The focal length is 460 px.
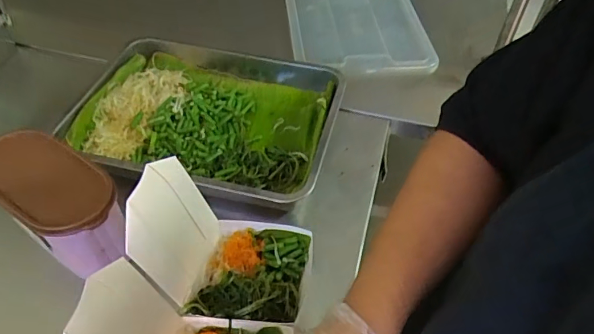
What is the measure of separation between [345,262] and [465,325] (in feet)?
1.249

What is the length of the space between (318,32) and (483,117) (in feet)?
2.185

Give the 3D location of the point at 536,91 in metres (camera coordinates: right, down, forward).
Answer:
(0.209, -0.066, 0.388)

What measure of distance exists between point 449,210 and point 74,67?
759 mm

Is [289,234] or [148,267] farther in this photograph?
[289,234]

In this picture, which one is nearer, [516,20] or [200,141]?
[200,141]

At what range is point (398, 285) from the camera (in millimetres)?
334

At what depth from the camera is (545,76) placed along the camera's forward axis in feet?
1.241

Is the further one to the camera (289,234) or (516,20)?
(516,20)

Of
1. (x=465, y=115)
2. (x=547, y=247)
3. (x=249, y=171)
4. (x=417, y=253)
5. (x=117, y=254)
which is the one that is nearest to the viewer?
(x=547, y=247)

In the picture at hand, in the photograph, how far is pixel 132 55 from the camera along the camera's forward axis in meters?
0.766

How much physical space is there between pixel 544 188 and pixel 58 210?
460mm

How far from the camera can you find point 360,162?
703 millimetres

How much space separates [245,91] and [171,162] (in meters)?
0.316

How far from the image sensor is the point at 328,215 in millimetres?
648

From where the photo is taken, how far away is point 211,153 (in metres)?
0.681

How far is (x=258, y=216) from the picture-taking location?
2.077 feet

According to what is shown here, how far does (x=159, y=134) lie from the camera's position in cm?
70.5

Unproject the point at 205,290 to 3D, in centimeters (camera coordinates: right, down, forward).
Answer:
(-10.2, 13.9, 51.8)

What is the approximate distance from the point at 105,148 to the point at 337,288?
15.43 inches

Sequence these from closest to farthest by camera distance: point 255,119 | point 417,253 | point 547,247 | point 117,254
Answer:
point 547,247 < point 417,253 < point 117,254 < point 255,119

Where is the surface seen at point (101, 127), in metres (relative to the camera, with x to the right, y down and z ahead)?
(-0.297, -0.059, 0.706)

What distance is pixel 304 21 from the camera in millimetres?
986
